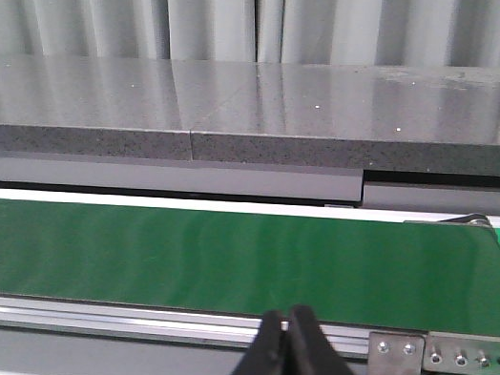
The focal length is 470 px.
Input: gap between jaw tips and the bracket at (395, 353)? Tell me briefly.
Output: The distance separating the bracket at (395, 353) from the fingertips is 8.0 inches.
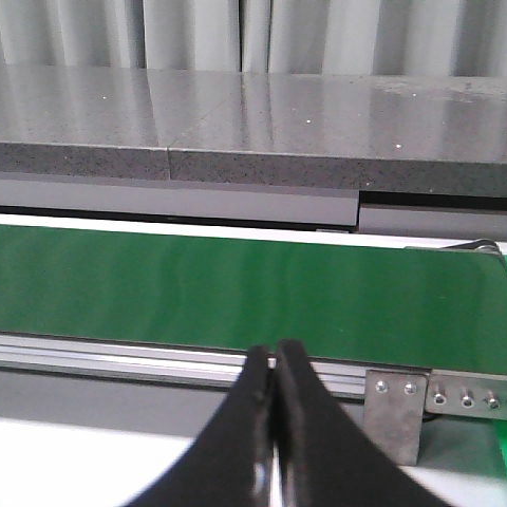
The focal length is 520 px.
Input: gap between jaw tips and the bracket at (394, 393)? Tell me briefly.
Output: The distance separating the bracket at (394, 393) from the fingertips is 8.0 inches.
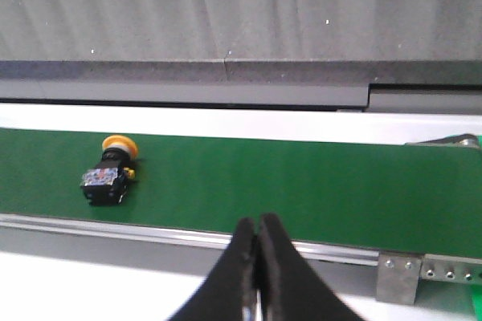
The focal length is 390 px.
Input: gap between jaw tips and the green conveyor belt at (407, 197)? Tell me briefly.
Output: The distance separating the green conveyor belt at (407, 197) from the fingertips is 11.9 inches.
